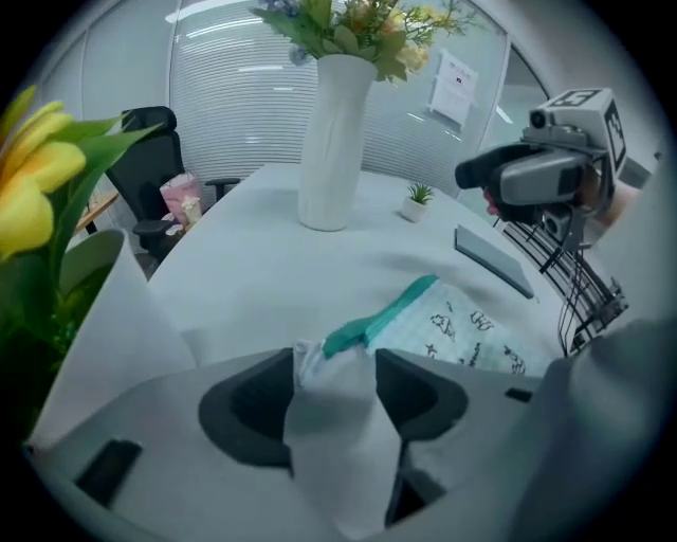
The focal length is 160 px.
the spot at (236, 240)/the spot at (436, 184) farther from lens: spot at (436, 184)
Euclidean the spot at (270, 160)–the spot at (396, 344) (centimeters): 115
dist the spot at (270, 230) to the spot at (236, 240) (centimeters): 5
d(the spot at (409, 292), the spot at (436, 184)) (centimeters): 140
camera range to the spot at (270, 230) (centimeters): 22
